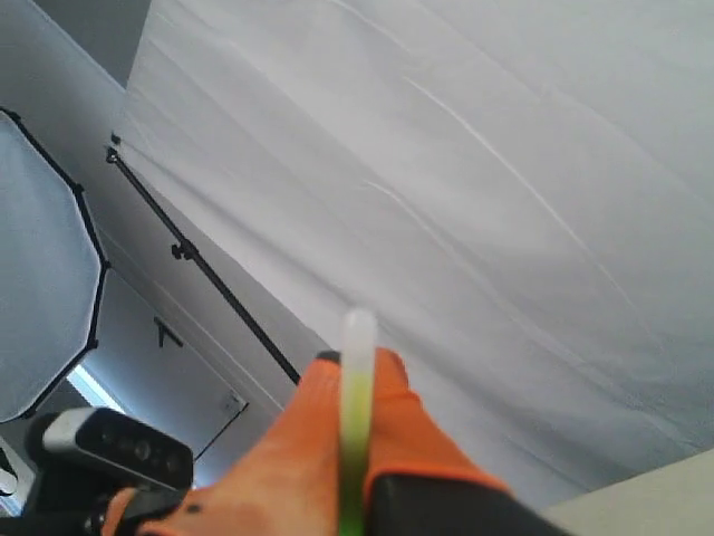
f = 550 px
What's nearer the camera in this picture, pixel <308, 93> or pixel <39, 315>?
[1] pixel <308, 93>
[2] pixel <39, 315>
[1]
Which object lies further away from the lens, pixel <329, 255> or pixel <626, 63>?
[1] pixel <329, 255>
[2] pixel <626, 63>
[1]
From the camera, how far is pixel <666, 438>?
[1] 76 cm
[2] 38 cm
[1]
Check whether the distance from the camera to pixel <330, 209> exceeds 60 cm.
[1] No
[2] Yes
[2]
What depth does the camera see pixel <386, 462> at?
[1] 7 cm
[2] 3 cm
[1]
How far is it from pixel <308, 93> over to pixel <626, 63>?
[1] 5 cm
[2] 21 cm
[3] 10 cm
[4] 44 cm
[4]
